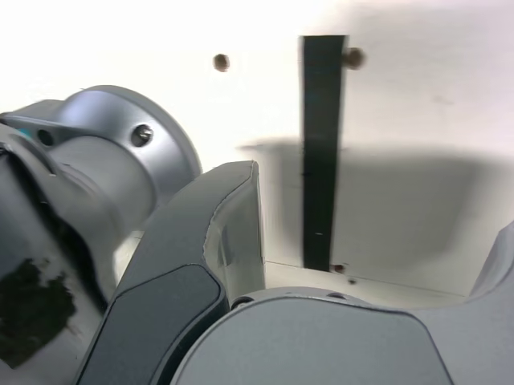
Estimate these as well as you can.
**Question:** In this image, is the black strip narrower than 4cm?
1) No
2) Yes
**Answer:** 2

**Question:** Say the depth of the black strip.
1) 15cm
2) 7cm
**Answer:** 1

